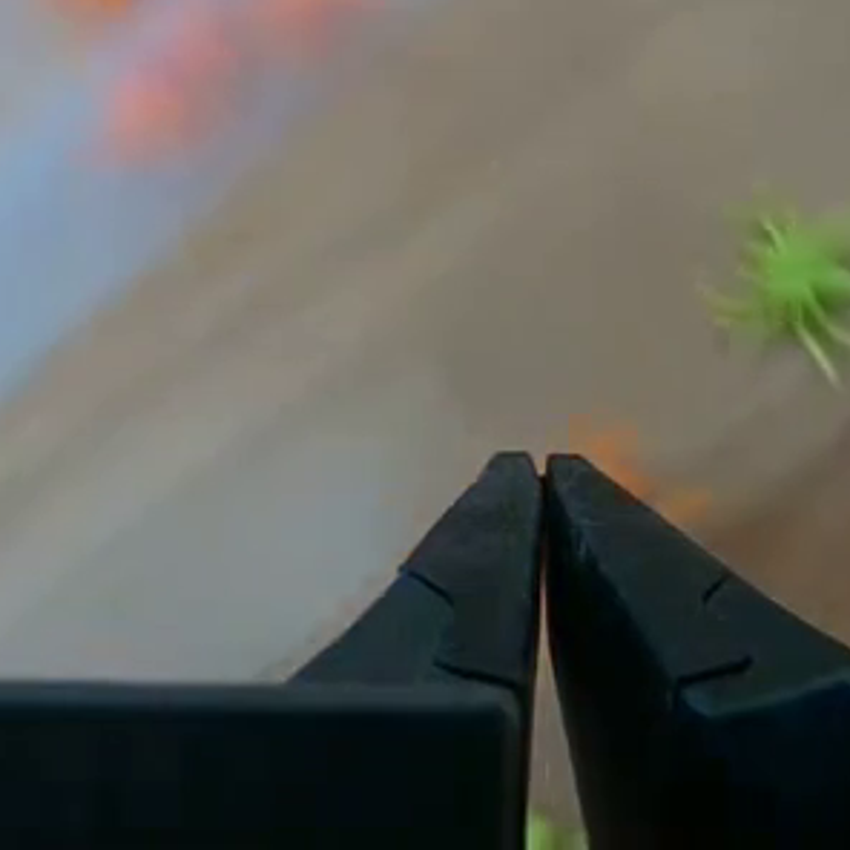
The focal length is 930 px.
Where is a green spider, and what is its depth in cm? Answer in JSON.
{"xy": [802, 288], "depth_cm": 16.2}
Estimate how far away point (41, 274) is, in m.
0.193
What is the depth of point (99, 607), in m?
0.183
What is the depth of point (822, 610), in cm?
15.6
